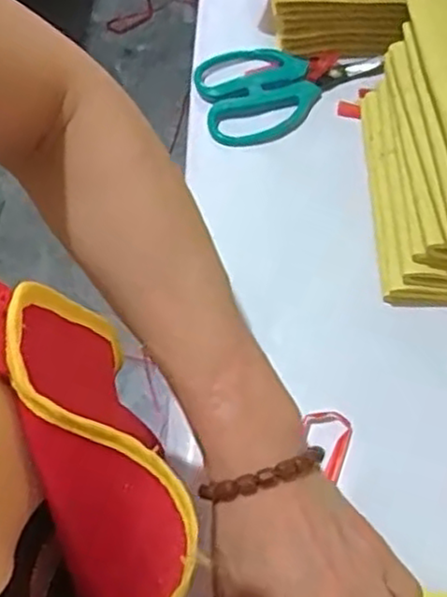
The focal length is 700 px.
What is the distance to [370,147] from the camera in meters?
0.49

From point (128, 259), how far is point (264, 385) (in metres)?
0.09

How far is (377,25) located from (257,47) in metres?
0.09

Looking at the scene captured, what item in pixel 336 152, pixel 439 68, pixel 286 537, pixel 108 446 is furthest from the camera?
pixel 336 152

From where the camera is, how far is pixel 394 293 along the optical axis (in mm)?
428

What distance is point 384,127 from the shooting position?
1.562 feet

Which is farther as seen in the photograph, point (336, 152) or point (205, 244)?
point (336, 152)

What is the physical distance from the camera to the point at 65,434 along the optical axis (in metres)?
0.18

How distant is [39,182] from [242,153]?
24.4cm

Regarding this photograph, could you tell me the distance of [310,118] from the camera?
51.4 cm

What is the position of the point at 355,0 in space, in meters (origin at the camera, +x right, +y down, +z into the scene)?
(0.093, -0.210, 0.489)

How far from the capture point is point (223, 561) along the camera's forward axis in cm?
31.1

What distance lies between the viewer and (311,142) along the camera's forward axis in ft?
1.67

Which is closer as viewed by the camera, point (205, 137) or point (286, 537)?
point (286, 537)

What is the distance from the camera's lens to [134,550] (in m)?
0.20

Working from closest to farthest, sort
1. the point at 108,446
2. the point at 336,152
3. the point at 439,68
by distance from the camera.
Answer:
the point at 108,446
the point at 439,68
the point at 336,152

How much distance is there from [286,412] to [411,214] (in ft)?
0.53

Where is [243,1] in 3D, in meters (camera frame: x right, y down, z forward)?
(0.017, -0.247, 0.579)

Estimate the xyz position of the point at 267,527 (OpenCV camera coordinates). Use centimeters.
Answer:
(2.0, 10.1, 30.9)

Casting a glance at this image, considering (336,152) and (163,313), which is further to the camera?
(336,152)

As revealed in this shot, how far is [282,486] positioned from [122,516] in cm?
13.6

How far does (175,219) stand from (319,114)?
226 millimetres

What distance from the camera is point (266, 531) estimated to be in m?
0.31
